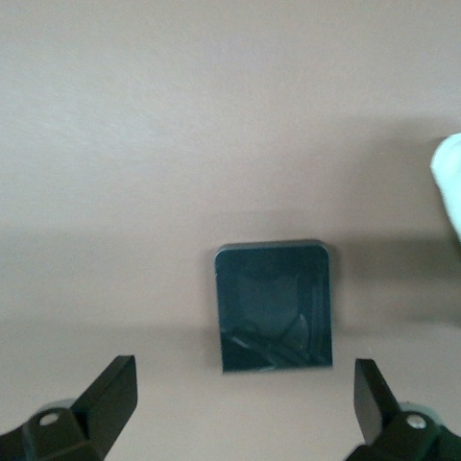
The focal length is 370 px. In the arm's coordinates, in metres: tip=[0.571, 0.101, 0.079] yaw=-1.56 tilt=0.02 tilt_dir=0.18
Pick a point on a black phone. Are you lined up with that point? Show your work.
Black phone: at (275, 304)
Where the gripper would land: (255, 312)
Gap right in the image ≈ 0.013 m
Gap up in the image ≈ 0.005 m
Image right, in the arm's axes = (cos(yaw), sin(yaw)) = (cos(-1.56), sin(-1.56)) = (0.011, -1.000)
Image up, in the arm's axes = (-sin(yaw), cos(yaw)) = (1.000, 0.011)
Move = gap right × image right + gap up × image up = 0.013 × (0.011, -1.000) + 0.005 × (1.000, 0.011) = (0.005, -0.013) m
Goal = tip + move = (0.571, 0.101) + (0.005, -0.013) = (0.576, 0.088) m
Distance to move = √(0.005² + (-0.013)²) = 0.014 m
Lined up (within 0.02 m)? 0.014 < 0.02, so yes
